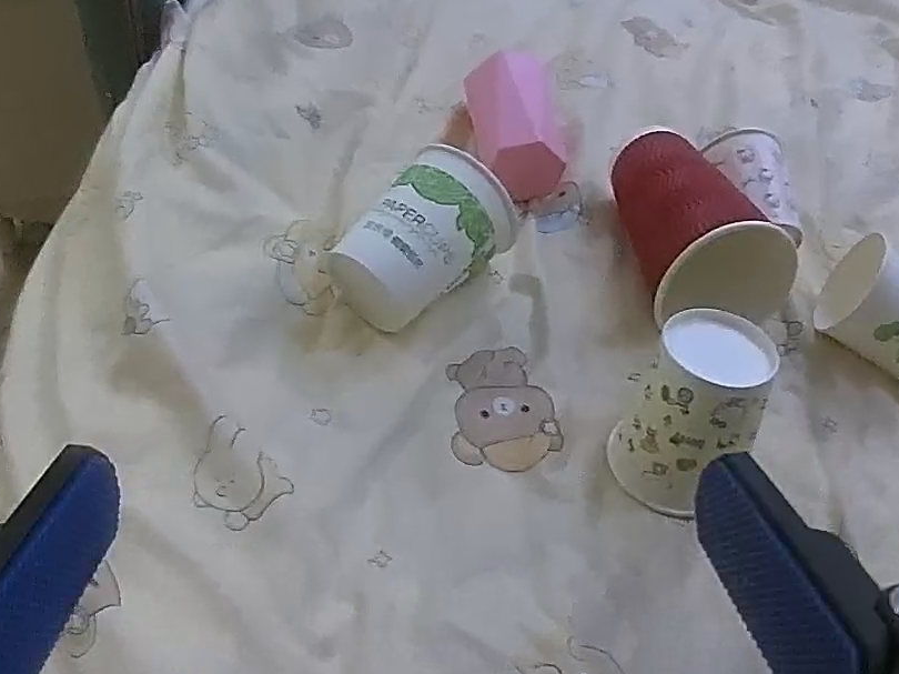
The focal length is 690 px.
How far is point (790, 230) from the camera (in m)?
0.37
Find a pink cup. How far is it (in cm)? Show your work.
Position in the image: (514, 126)
Opposite edges: (472, 139), (558, 116)
Size in pixels = √((558 - 472)² + (139 - 116)²) = 89 px
Physical size ≈ 5.8 cm
Distance from the camera = focal length · physical size / size in pixels = 690 · 5.8 / 89 = 45.0 cm
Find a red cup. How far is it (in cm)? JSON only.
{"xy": [700, 224], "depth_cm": 32.0}
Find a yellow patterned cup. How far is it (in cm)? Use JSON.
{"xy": [692, 414], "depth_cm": 24.9}
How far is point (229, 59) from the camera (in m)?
0.46
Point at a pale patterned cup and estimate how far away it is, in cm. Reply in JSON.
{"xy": [760, 173], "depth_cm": 38.4}
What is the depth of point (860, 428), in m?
0.31
